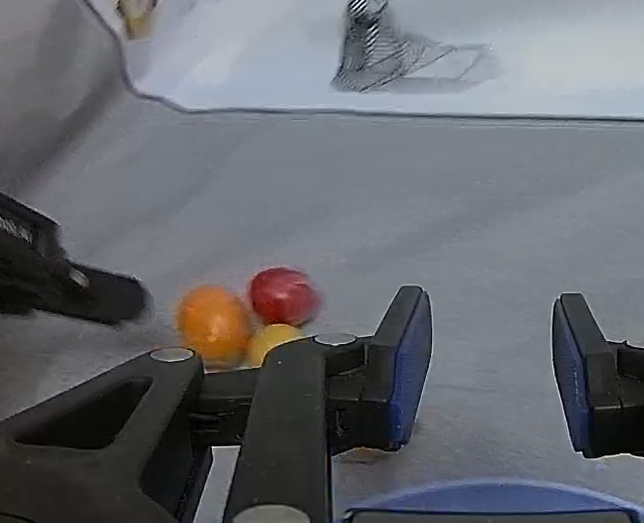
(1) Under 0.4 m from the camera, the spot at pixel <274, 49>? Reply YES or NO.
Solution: NO
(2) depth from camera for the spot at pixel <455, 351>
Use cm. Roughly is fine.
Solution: about 34 cm
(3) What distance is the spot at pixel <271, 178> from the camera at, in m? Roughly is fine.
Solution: about 0.47 m
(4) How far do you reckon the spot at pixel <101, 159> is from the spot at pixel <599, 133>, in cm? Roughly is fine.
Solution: about 34 cm
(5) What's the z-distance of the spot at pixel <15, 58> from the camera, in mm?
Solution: about 459 mm
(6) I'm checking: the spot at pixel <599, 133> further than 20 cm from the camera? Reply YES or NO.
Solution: YES
